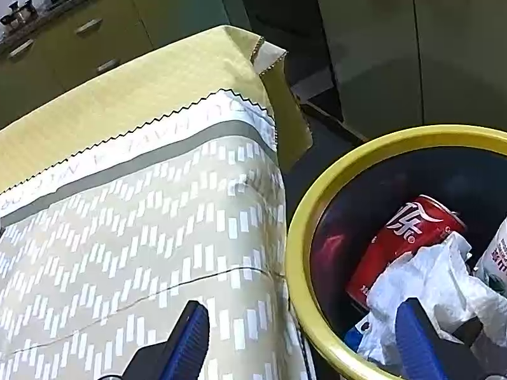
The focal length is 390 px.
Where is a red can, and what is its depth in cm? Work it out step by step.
Location: (422, 221)
Edges: (347, 285), (447, 208)
Size in pixels = sqrt((447 - 347)^2 + (285 - 208)^2) = 126 px
Physical size ≈ 10.9 cm
Distance = focal length * physical size / size in pixels = 390 * 10.9 / 126 = 33.7 cm
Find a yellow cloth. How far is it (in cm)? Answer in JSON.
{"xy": [172, 77], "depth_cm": 39.0}
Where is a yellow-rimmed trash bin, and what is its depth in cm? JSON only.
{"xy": [476, 169], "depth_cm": 31.5}
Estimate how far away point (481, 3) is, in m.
0.560
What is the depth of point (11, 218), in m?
0.309
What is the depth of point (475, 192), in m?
0.325
